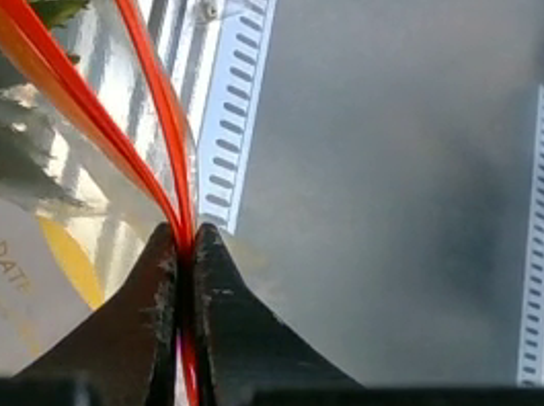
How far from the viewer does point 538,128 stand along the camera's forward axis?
2.459 feet

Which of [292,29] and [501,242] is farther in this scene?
[501,242]

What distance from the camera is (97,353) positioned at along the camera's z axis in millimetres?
88

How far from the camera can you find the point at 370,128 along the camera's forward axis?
1.877ft

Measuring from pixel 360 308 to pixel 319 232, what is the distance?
0.065 metres

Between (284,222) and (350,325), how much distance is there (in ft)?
0.302

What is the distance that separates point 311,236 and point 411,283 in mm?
115

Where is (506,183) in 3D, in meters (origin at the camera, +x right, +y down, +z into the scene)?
(0.197, -0.018, 0.702)

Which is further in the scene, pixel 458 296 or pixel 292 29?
pixel 458 296

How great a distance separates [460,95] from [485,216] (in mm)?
102

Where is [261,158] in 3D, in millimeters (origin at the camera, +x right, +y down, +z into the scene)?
(-7, -28, 494)

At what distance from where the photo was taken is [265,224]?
1.620 ft

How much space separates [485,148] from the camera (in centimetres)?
68.3

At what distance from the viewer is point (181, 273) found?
0.124 m

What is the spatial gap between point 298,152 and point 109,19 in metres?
0.160

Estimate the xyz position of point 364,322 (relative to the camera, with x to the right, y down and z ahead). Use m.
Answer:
(0.061, 0.080, 0.559)

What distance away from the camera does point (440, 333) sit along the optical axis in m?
0.624

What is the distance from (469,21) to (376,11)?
0.126 metres

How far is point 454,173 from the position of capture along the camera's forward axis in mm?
648

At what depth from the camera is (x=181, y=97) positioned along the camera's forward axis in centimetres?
45.0
